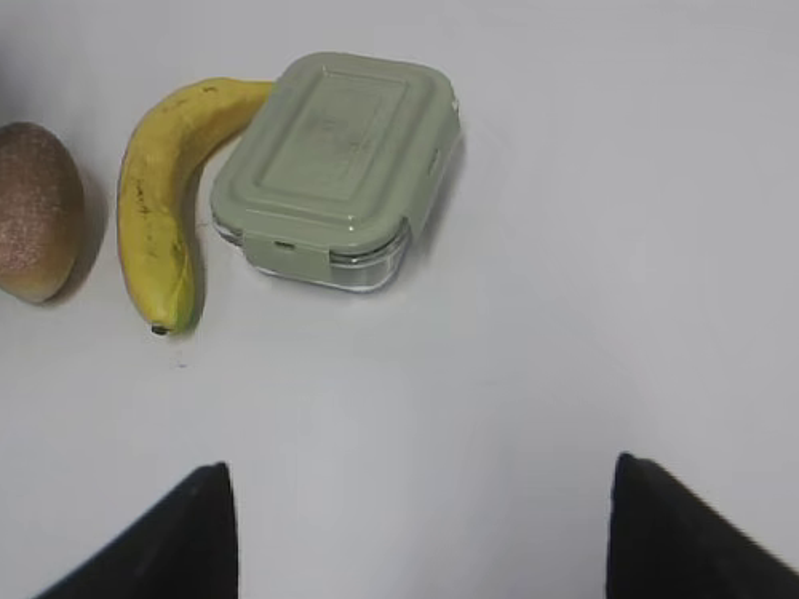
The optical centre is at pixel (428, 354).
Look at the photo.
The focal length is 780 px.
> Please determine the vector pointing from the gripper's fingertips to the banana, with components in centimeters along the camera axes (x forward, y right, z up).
[30.9, -14.4, 11.4]
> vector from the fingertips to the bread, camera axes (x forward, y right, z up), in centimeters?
[27.8, -20.6, 9.8]
